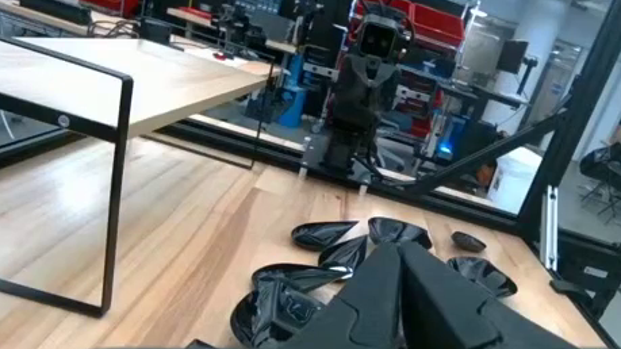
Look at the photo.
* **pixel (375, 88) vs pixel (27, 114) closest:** Pixel (27, 114)
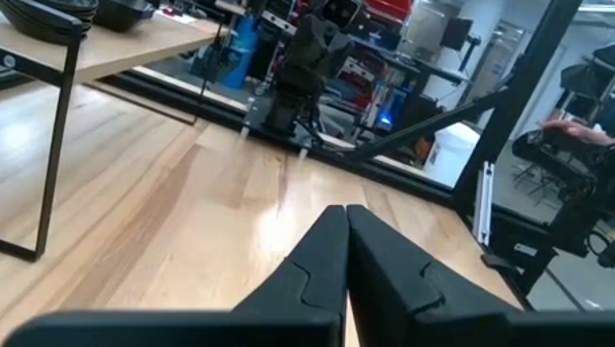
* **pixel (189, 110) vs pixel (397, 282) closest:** Pixel (397, 282)
